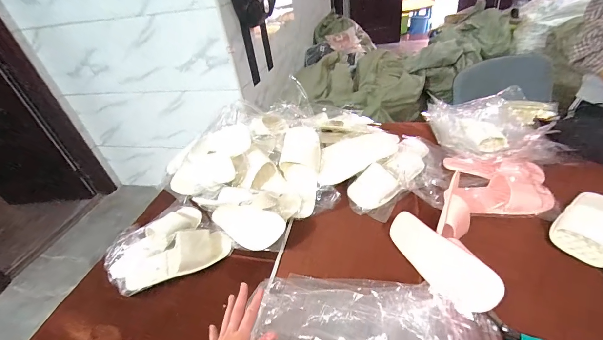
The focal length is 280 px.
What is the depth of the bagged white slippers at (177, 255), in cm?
69.5
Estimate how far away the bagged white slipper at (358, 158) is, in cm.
81.9
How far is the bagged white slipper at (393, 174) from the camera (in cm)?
80.0
